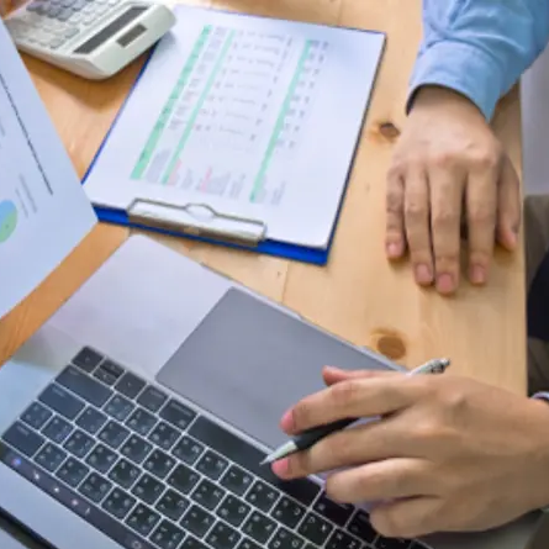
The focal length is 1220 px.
greater longest dimension the blue clipboard clip at <196, 222> vs the pen at <342, 425>: The pen
